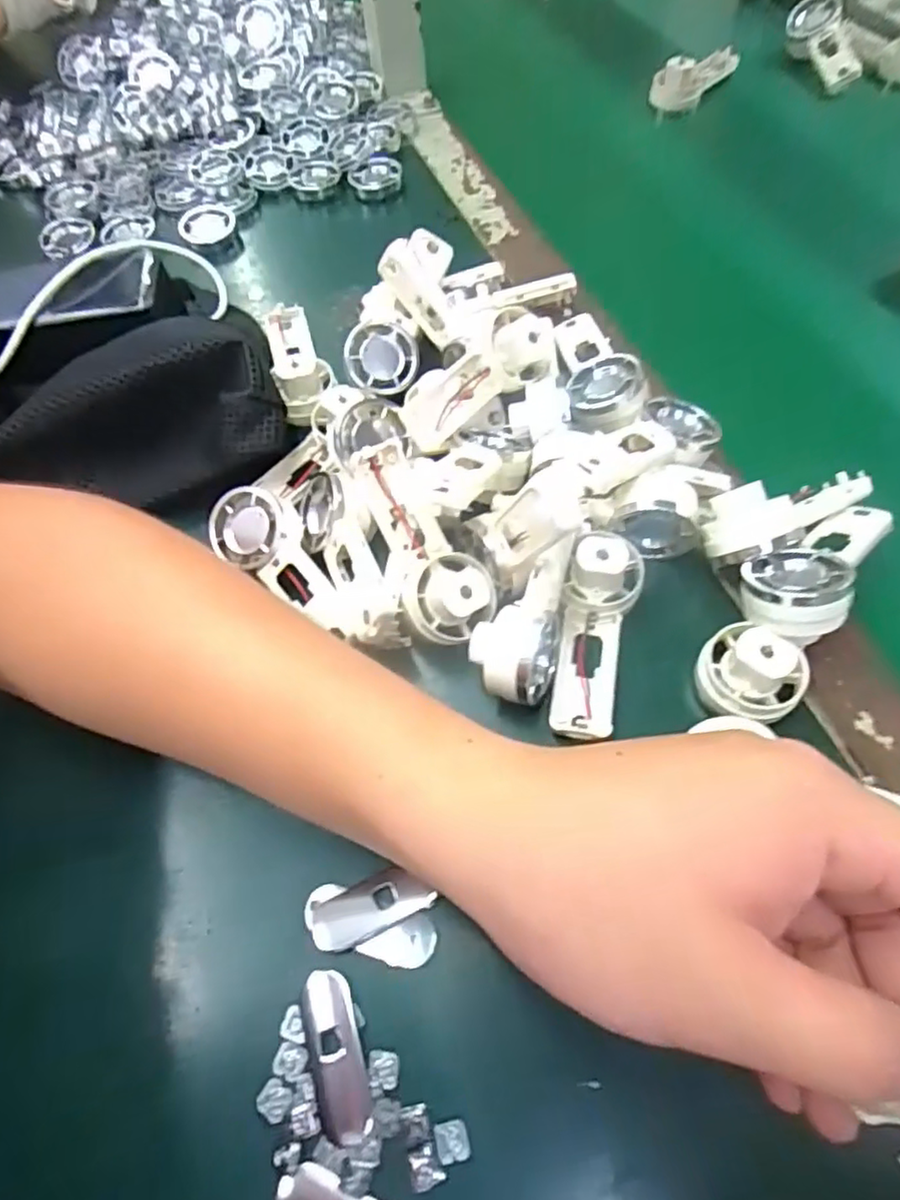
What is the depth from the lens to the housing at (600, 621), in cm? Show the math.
Edge pixels: (615, 533), (571, 740)
True size parallel to the image plane ≈ 9.3 cm
Size in the image = √((615 − 571)² + (740 − 533)²) = 212 px
Focal length ≈ 650 px
Distance = focal length × true size ÷ size in the image = 650 × 9.3 ÷ 212 = 28.5 cm
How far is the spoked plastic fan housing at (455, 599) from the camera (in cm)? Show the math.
Edge pixels: (400, 600), (497, 600)
True size parallel to the image plane ≈ 4.2 cm
Size in the image = 497 − 400 = 97 px
Distance = focal length × true size ÷ size in the image = 650 × 4.2 ÷ 97 = 28.1 cm
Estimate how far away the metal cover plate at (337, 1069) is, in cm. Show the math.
Edge pixels: (320, 970), (352, 1145)
True size parallel to the image plane ≈ 6.2 cm
Size in the image = √((352 − 320)² + (1145 − 970)²) = 178 px
Distance = focal length × true size ÷ size in the image = 650 × 6.2 ÷ 178 = 22.6 cm
